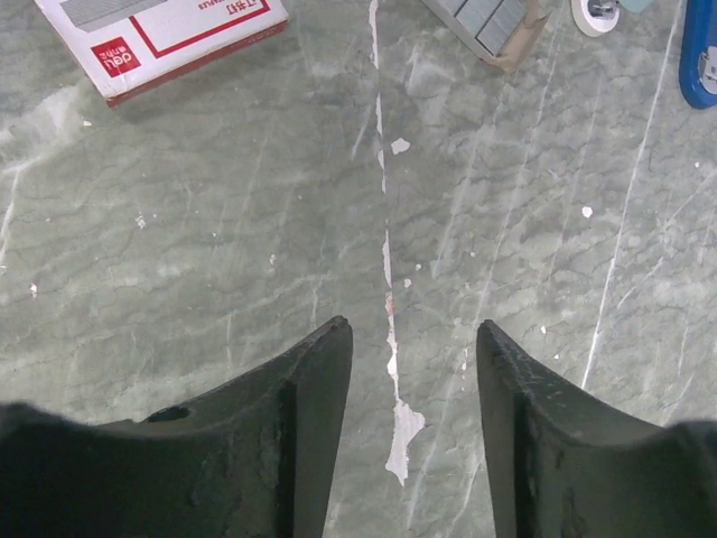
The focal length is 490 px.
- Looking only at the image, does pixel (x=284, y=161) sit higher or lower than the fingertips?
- In the image, pixel (x=284, y=161) appears higher than the fingertips.
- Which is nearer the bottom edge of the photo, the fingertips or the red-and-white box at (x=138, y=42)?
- The fingertips are nearer the bottom of the photo than the red-and-white box at (x=138, y=42).
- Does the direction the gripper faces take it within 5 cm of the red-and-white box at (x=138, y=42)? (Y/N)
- N.
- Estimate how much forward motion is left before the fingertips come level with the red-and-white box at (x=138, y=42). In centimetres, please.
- Around 7.3 cm forward.
